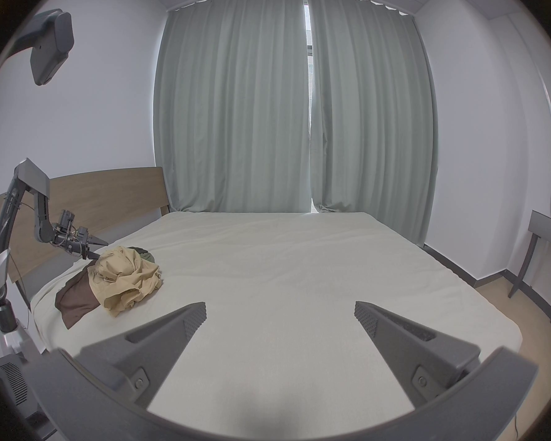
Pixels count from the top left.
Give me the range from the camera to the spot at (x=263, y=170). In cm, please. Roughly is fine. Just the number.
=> 139
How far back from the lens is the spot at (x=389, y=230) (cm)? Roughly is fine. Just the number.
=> 99
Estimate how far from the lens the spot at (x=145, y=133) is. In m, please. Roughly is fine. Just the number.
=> 1.19
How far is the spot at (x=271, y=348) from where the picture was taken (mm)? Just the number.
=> 305
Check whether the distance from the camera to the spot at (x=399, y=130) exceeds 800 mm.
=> yes
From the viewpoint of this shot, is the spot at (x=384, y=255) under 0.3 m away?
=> no
